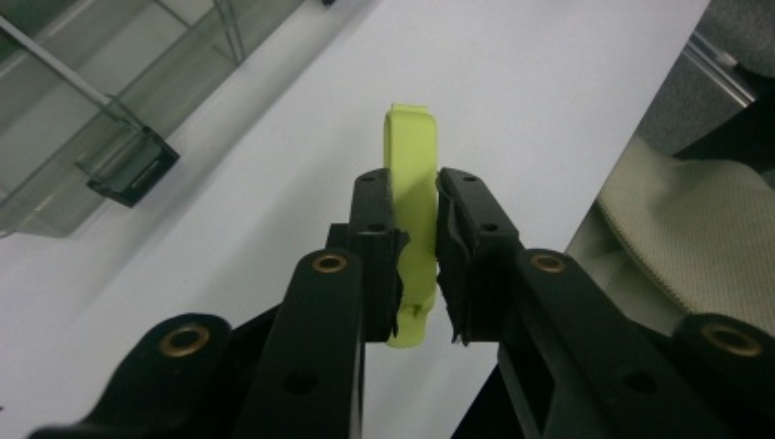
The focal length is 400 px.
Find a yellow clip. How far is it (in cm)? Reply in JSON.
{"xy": [410, 123], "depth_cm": 9.6}
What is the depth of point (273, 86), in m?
0.17
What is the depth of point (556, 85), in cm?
20.0
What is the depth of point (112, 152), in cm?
12.4
